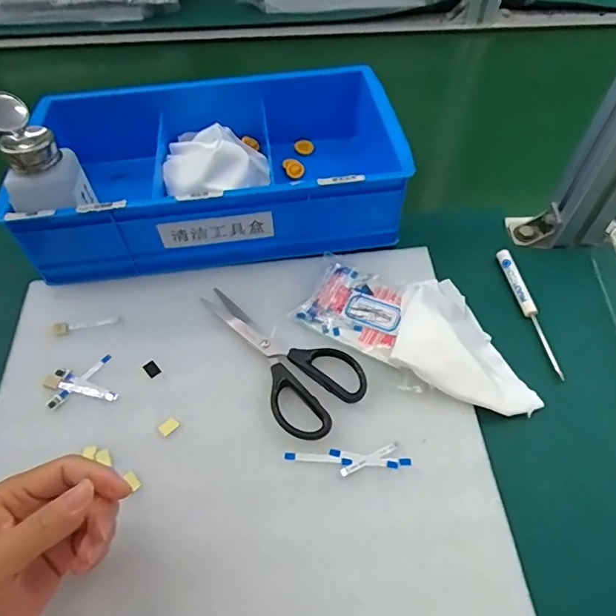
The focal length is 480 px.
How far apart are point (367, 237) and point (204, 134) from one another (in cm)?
21.6

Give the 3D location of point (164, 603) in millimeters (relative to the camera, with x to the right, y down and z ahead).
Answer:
(-93, 191, 316)

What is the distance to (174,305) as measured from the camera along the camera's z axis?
0.43m

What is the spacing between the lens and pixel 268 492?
0.35 metres

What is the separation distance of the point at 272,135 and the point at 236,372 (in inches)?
11.50

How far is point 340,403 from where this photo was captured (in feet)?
1.23

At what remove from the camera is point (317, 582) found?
0.32m

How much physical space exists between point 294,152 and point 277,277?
18.7 centimetres

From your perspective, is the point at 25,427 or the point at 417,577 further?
the point at 25,427

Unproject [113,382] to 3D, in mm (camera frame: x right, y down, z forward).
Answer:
(-159, 61, 394)

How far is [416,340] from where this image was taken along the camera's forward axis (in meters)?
0.38

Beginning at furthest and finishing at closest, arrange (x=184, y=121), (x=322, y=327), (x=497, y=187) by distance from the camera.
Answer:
(x=497, y=187) → (x=184, y=121) → (x=322, y=327)

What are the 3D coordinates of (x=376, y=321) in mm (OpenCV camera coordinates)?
(57, 11, 410)

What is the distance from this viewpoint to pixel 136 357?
40.2cm

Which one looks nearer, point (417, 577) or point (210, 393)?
point (417, 577)

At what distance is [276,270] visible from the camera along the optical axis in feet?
1.45

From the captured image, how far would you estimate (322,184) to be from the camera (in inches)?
15.66

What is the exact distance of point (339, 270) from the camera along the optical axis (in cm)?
43.3

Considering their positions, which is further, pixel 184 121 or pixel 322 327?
pixel 184 121

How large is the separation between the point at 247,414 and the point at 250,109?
13.29 inches

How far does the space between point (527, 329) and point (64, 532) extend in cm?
37.1

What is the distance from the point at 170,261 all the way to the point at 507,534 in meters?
0.35

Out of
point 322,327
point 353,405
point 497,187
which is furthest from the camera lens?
point 497,187
